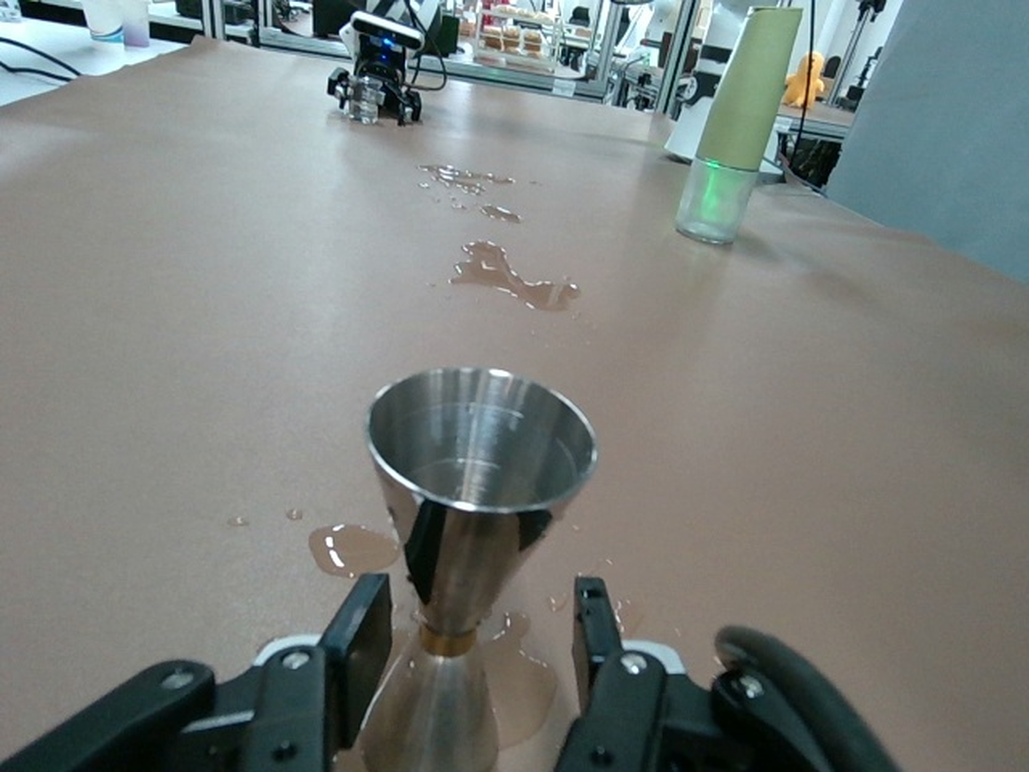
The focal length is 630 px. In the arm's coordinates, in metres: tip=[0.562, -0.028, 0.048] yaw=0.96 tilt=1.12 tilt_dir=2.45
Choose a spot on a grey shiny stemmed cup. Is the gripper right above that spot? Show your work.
Grey shiny stemmed cup: at (475, 483)
Where the gripper would land: (480, 628)
Gap right in the image ≈ -0.005 m
Gap up in the image ≈ 0.006 m
Image right, in the arm's axes = (cos(yaw), sin(yaw)) = (cos(0.96), sin(0.96)) = (0.574, 0.819)
Image up, in the arm's axes = (-sin(yaw), cos(yaw)) = (-0.819, 0.574)
Move = gap right × image right + gap up × image up = -0.005 × (0.574, 0.819) + 0.006 × (-0.819, 0.574) = (-0.008, -0.001) m
Target = tip + move = (0.562, -0.028) + (-0.008, -0.001) = (0.554, -0.029) m
Distance to move = √((-0.008)² + (-0.001)²) = 0.008 m
Lined up (within 0.02 m)? 0.008 < 0.02, so yes
